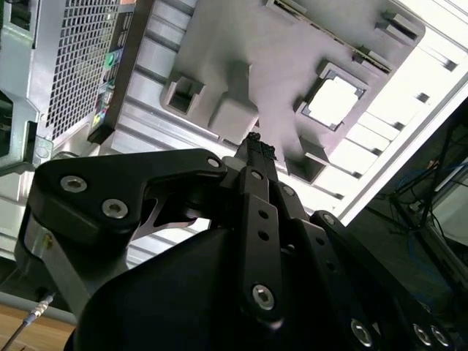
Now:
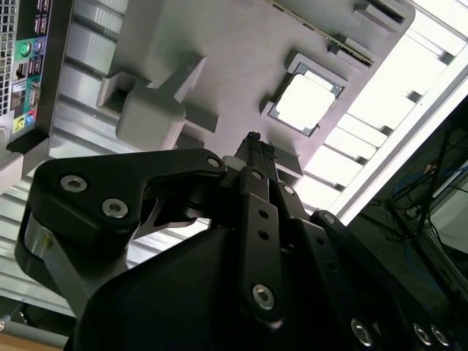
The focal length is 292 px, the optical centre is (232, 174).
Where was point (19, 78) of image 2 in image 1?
[103, 82]
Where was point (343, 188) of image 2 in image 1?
[360, 176]
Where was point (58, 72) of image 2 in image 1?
[129, 77]
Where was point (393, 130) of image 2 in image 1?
[404, 126]
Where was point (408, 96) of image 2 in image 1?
[418, 97]
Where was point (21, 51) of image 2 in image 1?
[109, 61]
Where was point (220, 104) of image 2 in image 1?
[261, 103]
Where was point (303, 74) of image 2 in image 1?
[333, 79]
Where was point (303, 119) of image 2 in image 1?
[330, 116]
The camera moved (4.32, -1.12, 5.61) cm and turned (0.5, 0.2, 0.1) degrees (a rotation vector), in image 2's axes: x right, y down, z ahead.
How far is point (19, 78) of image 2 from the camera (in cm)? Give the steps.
In image 1: (103, 82)
Lens distortion: small
Without the rotation = (103, 82) rotated by (-0.5, -0.2, -0.1) degrees = (102, 85)
Disparity in x = 102 - 19 = 83 px
Pixels from centre = 102 - 232 = -130 px
Depth = (focal length * move right - pixels from centre * move ahead) / disparity = (292 * 4.32 - (-130) * 5.61) / 83 = (1261.44 - (-729.3)) / 83 = 1990.74 / 83 = 24.0 cm
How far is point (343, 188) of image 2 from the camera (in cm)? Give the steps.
In image 1: (360, 176)
Lens distortion: small
Without the rotation = (360, 176) rotated by (-0.5, -0.2, -0.1) degrees = (359, 178)
Disparity in x = 359 - 343 = 16 px
Pixels from centre = 359 - 232 = 127 px
Depth = (focal length * move right - pixels from centre * move ahead) / disparity = (292 * 4.32 - 127 * 5.61) / 16 = (1261.44 - 712.47) / 16 = 548.97 / 16 = 34.3 cm
